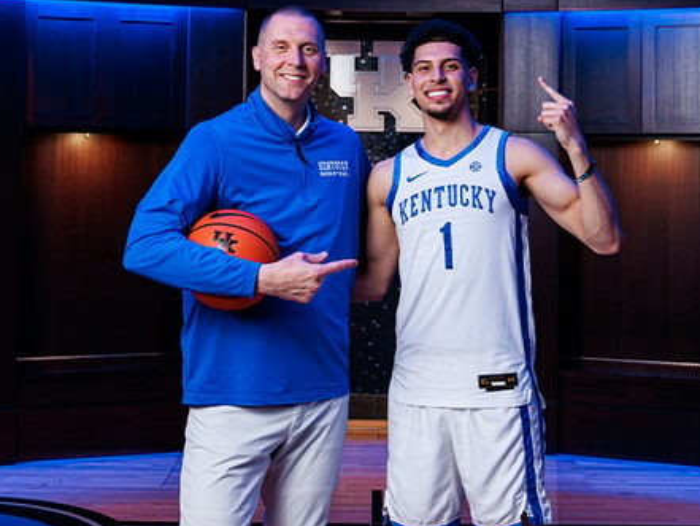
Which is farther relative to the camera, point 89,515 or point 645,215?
point 645,215

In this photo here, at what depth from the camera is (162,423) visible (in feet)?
15.7

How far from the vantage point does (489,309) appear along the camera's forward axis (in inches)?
77.7

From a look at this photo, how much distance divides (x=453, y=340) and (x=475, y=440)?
0.75 feet

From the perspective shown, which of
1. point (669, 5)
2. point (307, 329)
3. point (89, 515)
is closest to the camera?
point (307, 329)

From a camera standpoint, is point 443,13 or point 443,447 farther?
point 443,13

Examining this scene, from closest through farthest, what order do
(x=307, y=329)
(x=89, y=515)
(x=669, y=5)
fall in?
(x=307, y=329) < (x=89, y=515) < (x=669, y=5)

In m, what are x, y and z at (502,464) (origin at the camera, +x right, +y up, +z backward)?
(0.34, -0.45, -1.91)

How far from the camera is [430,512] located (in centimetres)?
196

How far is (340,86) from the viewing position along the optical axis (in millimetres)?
5137

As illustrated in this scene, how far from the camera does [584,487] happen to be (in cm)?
403

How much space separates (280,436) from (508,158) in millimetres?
818

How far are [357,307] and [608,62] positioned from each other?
1992mm

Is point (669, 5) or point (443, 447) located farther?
point (669, 5)

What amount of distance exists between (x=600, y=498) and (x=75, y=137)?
11.2 ft

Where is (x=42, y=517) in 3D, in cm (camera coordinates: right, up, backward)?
(-124, -102, -355)

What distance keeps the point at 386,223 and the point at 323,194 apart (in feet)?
0.93

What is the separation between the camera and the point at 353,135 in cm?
207

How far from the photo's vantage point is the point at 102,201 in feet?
16.5

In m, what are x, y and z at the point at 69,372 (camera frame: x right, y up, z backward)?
(-1.49, -0.58, -4.67)

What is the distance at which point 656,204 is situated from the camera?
4.89 m

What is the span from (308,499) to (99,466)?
285 cm

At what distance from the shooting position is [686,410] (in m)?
4.52
